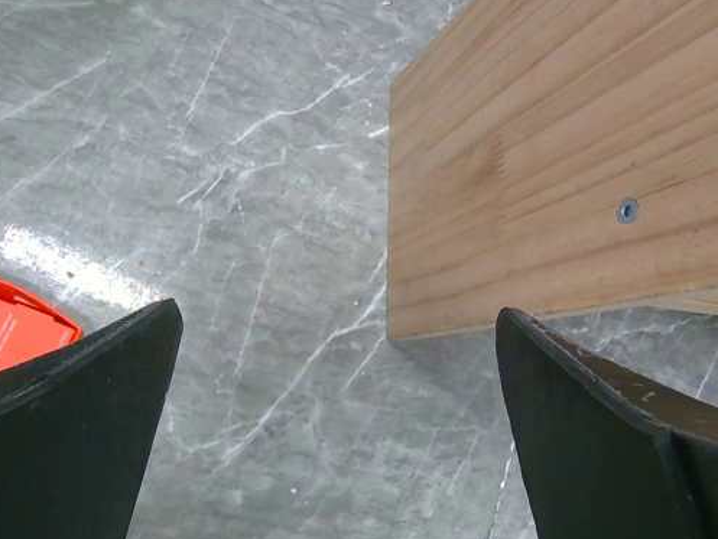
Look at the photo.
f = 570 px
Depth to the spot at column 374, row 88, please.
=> approx. 17.0 inches
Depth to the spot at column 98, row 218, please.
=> approx. 13.2 inches
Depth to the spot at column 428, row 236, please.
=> approx. 14.2 inches
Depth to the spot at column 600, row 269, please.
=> approx. 9.0 inches
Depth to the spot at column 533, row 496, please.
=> approx. 4.7 inches
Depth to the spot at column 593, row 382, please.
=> approx. 3.7 inches
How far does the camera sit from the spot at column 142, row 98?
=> approx. 14.1 inches
